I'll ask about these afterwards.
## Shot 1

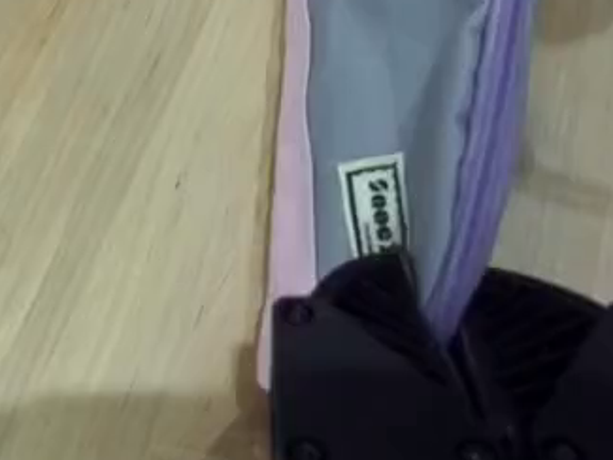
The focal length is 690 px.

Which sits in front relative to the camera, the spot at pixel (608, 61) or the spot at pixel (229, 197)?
the spot at pixel (229, 197)
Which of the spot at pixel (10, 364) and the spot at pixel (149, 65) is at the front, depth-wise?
the spot at pixel (10, 364)
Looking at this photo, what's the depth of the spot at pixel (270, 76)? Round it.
0.29 metres
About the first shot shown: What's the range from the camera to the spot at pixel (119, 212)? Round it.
0.26 metres
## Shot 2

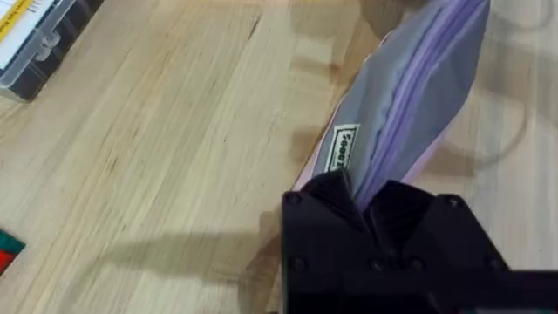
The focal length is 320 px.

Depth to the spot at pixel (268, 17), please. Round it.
0.31 metres
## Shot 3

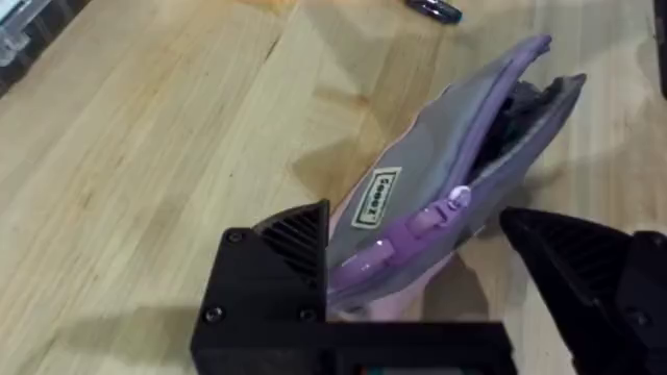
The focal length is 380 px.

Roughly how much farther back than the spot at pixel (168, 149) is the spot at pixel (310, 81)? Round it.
0.05 metres
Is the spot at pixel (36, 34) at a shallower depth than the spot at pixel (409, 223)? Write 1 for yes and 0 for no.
0
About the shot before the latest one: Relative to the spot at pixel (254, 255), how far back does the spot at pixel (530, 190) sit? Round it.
0.04 metres
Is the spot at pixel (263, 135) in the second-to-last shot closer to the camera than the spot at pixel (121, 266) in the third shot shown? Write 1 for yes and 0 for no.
0
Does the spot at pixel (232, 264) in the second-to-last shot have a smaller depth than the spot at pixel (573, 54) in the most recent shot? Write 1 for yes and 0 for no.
1
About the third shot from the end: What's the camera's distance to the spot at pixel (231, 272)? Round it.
0.26 metres
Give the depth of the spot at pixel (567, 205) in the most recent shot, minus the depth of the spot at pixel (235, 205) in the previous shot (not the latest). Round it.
0.07 metres
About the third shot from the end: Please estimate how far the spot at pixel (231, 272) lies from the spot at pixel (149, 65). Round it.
0.09 metres
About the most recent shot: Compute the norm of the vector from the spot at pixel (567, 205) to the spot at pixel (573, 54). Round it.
0.18 metres
